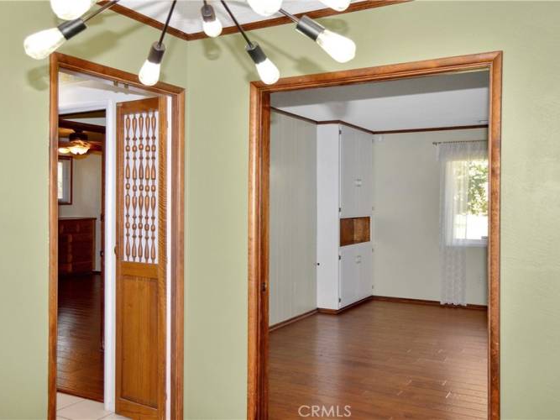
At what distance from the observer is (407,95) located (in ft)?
17.2

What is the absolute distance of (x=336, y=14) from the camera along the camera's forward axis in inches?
116

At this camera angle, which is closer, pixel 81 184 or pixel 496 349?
pixel 496 349

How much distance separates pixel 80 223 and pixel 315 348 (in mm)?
6033

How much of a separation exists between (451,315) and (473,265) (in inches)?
33.2

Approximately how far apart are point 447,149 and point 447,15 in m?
5.14

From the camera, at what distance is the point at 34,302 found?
8.11 ft

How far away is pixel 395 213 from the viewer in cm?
804

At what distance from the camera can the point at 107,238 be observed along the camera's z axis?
3892mm

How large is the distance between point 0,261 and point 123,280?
1469mm

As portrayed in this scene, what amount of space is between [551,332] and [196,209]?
2.00 metres

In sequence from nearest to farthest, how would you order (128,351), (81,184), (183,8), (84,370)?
(183,8) → (128,351) → (84,370) → (81,184)

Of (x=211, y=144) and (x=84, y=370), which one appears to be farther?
(x=84, y=370)

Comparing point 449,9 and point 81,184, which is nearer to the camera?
point 449,9

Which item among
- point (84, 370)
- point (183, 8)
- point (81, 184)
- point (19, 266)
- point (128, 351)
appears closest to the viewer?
point (19, 266)

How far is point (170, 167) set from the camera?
339cm

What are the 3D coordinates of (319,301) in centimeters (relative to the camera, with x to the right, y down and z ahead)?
(50, 116, 710)

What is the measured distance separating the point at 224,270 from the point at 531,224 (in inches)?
65.7

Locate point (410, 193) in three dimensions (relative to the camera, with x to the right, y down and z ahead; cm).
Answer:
(184, -23, 795)

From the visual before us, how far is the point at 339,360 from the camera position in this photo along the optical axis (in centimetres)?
504

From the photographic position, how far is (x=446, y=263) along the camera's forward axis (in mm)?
7612

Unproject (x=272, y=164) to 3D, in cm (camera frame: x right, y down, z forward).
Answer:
(-8, -50, 606)

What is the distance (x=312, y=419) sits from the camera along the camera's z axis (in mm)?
3728
